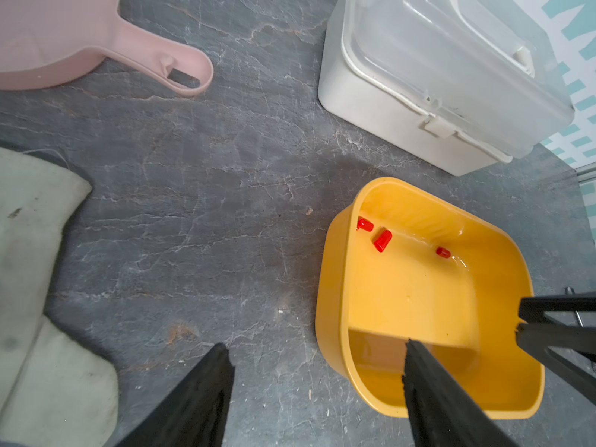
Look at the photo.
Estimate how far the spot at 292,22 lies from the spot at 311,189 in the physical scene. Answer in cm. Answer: Best guess: 19.9 centimetres.
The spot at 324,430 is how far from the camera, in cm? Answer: Around 20.4 centimetres.
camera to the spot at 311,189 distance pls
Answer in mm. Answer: The depth is 252 millimetres.
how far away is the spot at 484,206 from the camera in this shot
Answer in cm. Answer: The depth is 37.8 centimetres.
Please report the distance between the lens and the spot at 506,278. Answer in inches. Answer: Close to 11.1 inches.
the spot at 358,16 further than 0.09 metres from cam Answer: Yes.
